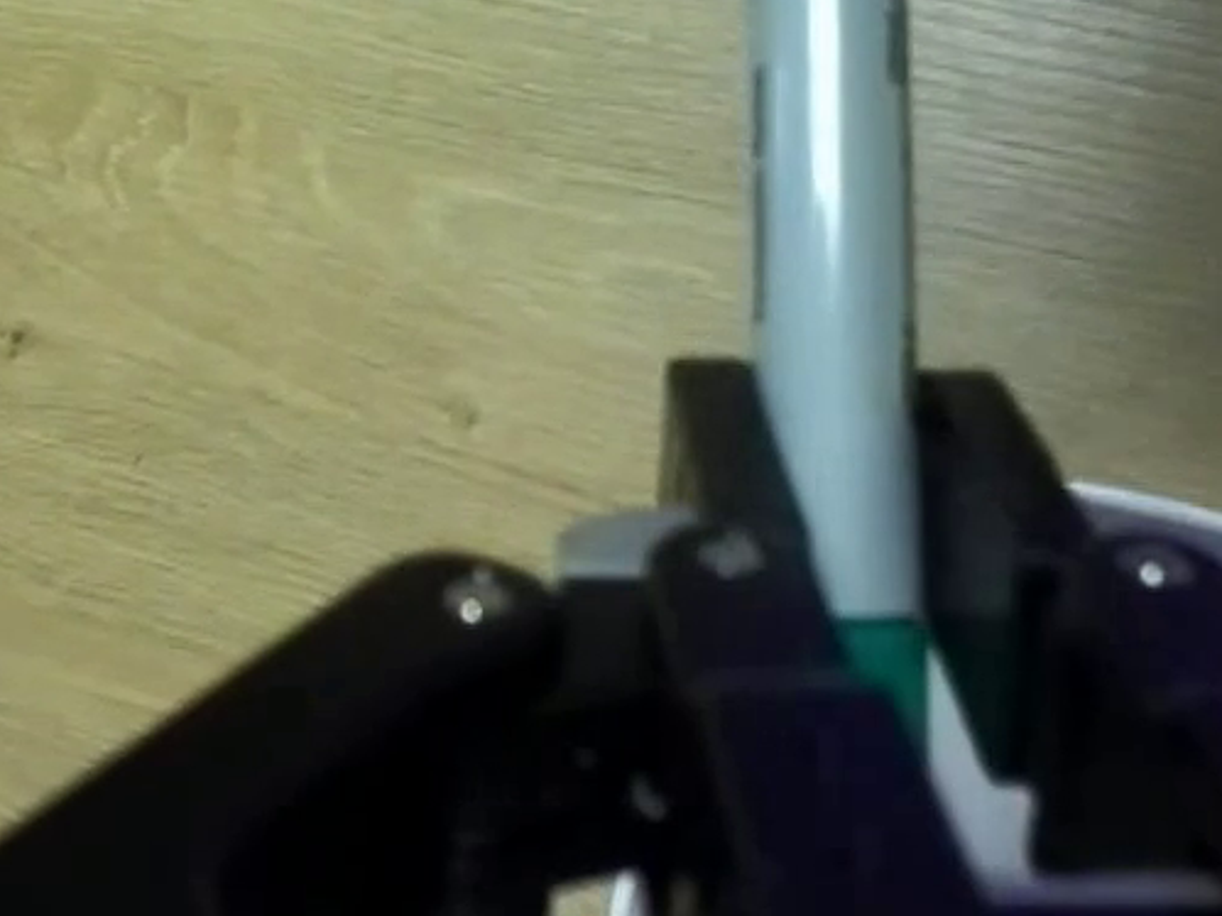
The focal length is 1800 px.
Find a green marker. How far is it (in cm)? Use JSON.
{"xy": [831, 145], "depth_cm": 16.2}
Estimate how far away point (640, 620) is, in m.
0.129
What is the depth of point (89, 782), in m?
0.102
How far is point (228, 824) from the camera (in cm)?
9.8
